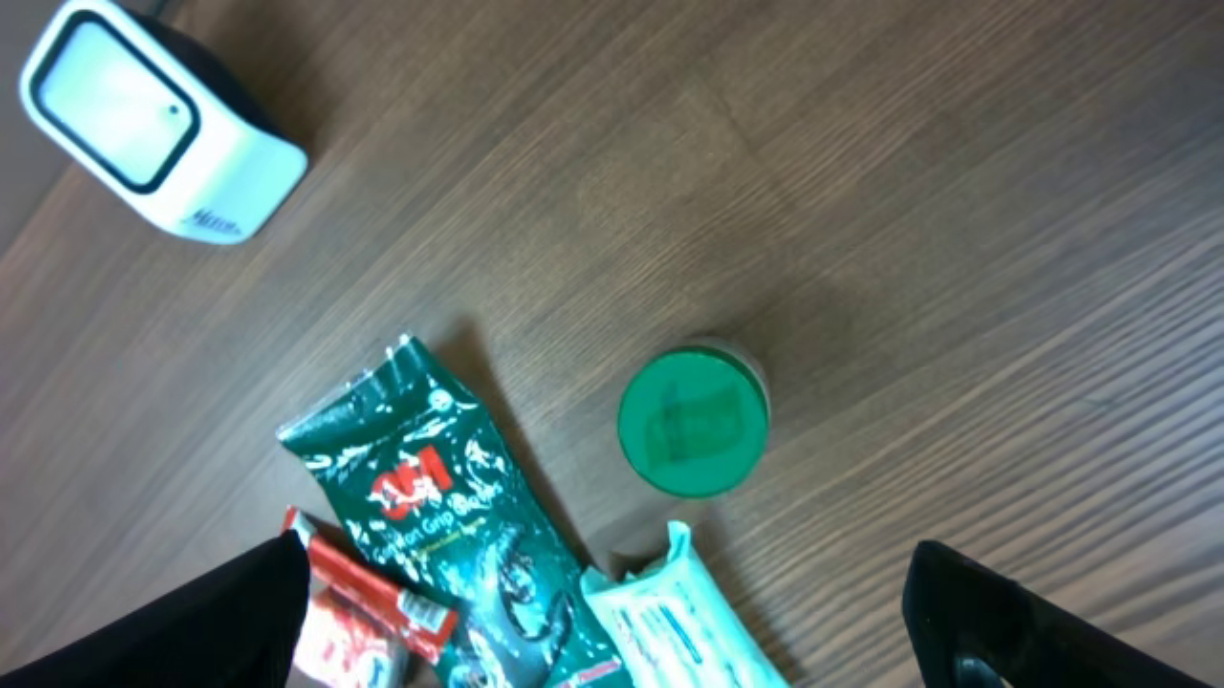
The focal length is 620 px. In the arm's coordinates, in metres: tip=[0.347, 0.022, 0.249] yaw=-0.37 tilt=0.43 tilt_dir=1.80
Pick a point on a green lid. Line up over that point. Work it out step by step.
Green lid: pixel (695, 404)
Spot straight below the gripper: (712, 392)
Offset right in the picture ≈ -0.008 m
Offset up in the picture ≈ -0.005 m
Picture right, in the arm's axes = (cos(yaw), sin(yaw)) = (cos(-0.37), sin(-0.37)) = (0.932, -0.362)
Picture up, in the arm's axes = (-sin(yaw), cos(yaw)) = (0.362, 0.932)
Move = offset right · picture right + offset up · picture up = -0.008 · (0.932, -0.362) + (-0.005) · (0.362, 0.932) = (-0.009, -0.002) m
Target = tip + move = (0.347, 0.022) + (-0.009, -0.002) = (0.338, 0.020) m
Distance to move = √((-0.009)² + (-0.002)²) = 0.009 m
Lined up to begin with (within 0.02 m)? 0.009 < 0.02, so yes
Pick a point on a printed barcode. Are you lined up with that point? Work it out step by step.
Printed barcode: pixel (423, 610)
Spot straight below the gripper: (712, 392)
Offset right in the picture ≈ -0.181 m
Offset up in the picture ≈ -0.156 m
Picture right, in the arm's axes = (cos(yaw), sin(yaw)) = (cos(-0.37), sin(-0.37)) = (0.932, -0.362)
Picture up, in the arm's axes = (-sin(yaw), cos(yaw)) = (0.362, 0.932)
Move = offset right · picture right + offset up · picture up = -0.181 · (0.932, -0.362) + (-0.156) · (0.362, 0.932) = (-0.225, -0.080) m
Target = tip + move = (0.347, 0.022) + (-0.225, -0.080) = (0.122, -0.058) m
Distance to move = √((-0.225)² + (-0.080)²) = 0.239 m
Lined up (within 0.02 m)? 0.239 ≥ 0.02, so no
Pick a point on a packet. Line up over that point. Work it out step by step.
Packet: pixel (670, 620)
Spot straight below the gripper: (712, 392)
Offset right in the picture ≈ -0.024 m
Offset up in the picture ≈ -0.133 m
Picture right, in the arm's axes = (cos(yaw), sin(yaw)) = (cos(-0.37), sin(-0.37)) = (0.932, -0.362)
Picture up, in the arm's axes = (-sin(yaw), cos(yaw)) = (0.362, 0.932)
Move = offset right · picture right + offset up · picture up = -0.024 · (0.932, -0.362) + (-0.133) · (0.362, 0.932) = (-0.071, -0.115) m
Target = tip + move = (0.347, 0.022) + (-0.071, -0.115) = (0.276, -0.093) m
Distance to move = √((-0.071)² + (-0.115)²) = 0.135 m
Lined up to begin with (within 0.02 m)? 0.135 ≥ 0.02, so no
